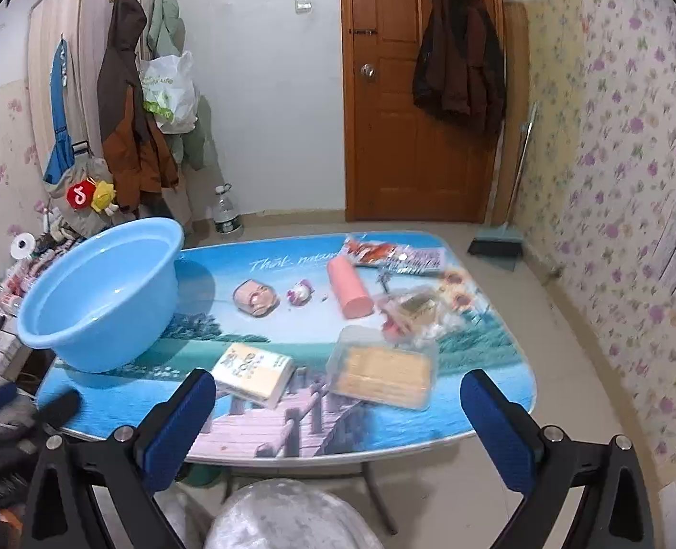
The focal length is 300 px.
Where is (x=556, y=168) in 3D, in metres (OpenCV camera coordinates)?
(1.042, -0.516, 1.041)

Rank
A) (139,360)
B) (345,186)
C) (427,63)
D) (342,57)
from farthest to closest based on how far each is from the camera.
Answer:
(345,186) → (342,57) → (427,63) → (139,360)

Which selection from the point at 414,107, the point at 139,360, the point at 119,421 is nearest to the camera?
the point at 119,421

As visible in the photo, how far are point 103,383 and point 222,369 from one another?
16.5 centimetres

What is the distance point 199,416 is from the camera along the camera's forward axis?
0.083 meters

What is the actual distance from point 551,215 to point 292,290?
1387 mm

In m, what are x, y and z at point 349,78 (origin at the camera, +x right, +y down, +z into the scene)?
(0.058, -1.024, 1.274)

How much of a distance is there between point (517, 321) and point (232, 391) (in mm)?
1175

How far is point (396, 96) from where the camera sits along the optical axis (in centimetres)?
133.2

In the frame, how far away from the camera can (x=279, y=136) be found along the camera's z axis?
1.475 metres

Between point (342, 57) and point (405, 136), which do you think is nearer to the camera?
point (342, 57)

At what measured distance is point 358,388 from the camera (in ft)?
0.786

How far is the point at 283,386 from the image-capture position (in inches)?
9.55

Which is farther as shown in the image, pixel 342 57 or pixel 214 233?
pixel 214 233

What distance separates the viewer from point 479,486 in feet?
1.813

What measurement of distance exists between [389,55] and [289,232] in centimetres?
116.4

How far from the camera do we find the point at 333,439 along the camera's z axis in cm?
20.6

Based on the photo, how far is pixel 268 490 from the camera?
0.669ft

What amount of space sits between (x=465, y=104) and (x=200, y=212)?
5.486 feet

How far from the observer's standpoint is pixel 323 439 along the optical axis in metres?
0.206

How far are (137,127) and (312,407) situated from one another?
115.5cm

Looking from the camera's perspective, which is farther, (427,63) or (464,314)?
(427,63)

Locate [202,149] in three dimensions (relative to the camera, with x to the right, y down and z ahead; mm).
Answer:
(-684, -637, 1273)
